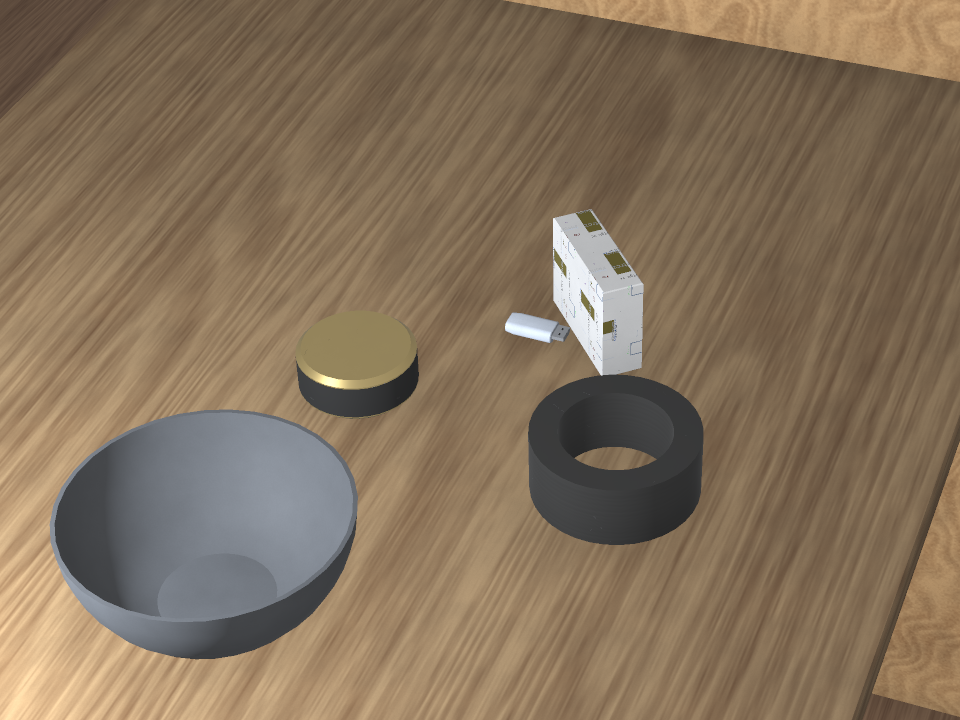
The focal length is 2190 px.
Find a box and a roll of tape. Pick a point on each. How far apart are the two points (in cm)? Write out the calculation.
Box: at (597, 293), depth: about 150.6 cm
Roll of tape: at (615, 493), depth: about 138.5 cm
Difference across the image: about 13.0 cm
Depth difference = 150.6 - 138.5 = 12.1 cm
Distance = sqrt(difference across the image^2 + depth difference^2) = sqrt(13.0^2 + 12.1^2) = 17.8 cm
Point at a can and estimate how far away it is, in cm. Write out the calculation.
Pixel: (357, 364)
Edges: (297, 371), (417, 358)
Apparent size = sqrt((417 - 297)^2 + (371 - 358)^2) = 121 px
Physical size: about 8.4 cm
Depth = focal length * physical size / apparent size = 2190 * 8.4 / 121 = 152.0 cm
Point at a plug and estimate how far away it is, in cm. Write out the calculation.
Pixel: (536, 328)
Edges: (507, 321), (567, 335)
Apparent size = sqrt((567 - 507)^2 + (335 - 321)^2) = 62 px
Physical size: about 4.5 cm
Depth = focal length * physical size / apparent size = 2190 * 4.5 / 62 = 159.0 cm
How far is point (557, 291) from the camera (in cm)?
159.7
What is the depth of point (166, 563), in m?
1.404
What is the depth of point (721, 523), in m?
1.426
